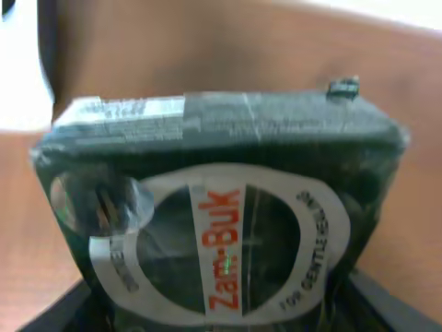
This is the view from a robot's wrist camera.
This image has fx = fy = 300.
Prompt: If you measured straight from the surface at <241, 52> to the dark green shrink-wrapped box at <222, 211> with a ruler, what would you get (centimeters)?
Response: 23.8 cm.

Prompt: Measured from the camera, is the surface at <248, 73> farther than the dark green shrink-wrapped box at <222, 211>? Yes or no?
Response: Yes.

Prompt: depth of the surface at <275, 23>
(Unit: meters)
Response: 0.287 m.

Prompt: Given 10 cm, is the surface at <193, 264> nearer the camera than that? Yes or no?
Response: Yes.

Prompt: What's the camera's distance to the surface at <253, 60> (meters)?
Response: 0.270 m.

